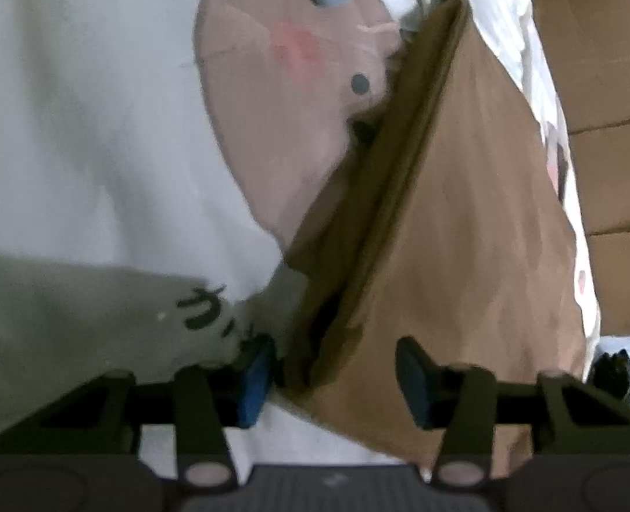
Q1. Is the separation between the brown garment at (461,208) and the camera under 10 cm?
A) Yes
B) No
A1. B) No

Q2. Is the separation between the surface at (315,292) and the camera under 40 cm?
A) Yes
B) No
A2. A) Yes

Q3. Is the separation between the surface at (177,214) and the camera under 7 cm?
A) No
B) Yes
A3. A) No

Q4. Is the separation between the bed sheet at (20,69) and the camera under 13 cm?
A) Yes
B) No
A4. A) Yes

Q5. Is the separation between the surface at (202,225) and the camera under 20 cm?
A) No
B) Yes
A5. B) Yes

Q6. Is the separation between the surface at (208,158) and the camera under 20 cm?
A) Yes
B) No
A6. A) Yes

